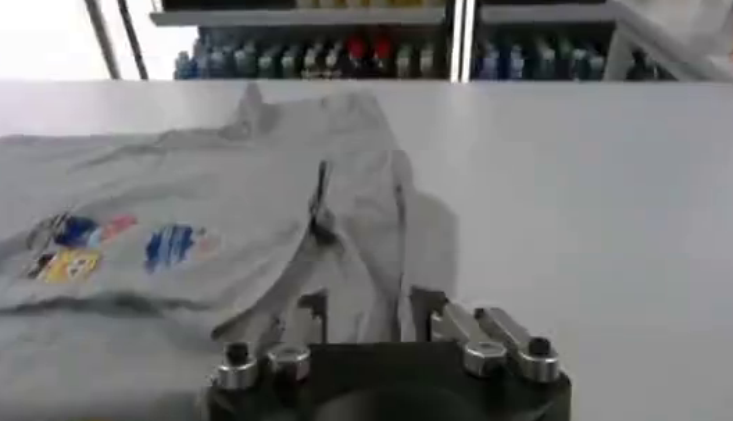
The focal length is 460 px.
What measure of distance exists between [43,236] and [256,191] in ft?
0.587

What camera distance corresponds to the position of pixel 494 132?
1.670ft

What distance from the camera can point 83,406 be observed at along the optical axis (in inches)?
10.07

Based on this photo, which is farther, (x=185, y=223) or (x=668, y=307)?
(x=185, y=223)

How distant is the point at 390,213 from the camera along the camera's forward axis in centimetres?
38.9

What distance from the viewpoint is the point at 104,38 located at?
2.073m

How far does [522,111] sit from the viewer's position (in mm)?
551

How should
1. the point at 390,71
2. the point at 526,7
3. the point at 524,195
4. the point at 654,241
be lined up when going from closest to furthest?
the point at 654,241 < the point at 524,195 < the point at 526,7 < the point at 390,71

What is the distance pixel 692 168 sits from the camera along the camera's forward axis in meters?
0.444

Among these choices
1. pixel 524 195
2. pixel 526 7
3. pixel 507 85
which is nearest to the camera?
pixel 524 195

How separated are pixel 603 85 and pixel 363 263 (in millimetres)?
471

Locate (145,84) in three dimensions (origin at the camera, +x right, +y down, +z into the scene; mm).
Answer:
(-332, -189, 680)

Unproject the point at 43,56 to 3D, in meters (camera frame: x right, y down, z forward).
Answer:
(-1.595, -0.761, 2.226)

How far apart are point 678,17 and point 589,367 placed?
0.888 m

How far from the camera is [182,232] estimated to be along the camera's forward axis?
0.380m

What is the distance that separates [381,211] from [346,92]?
273 millimetres

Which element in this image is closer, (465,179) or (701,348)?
(701,348)

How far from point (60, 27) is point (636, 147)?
2.515 metres

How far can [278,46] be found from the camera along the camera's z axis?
59.97 inches

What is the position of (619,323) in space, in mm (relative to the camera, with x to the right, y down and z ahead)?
(163, 72, 296)

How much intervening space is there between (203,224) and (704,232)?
1.341 ft

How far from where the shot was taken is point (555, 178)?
0.436 metres

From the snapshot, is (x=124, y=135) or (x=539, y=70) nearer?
(x=124, y=135)
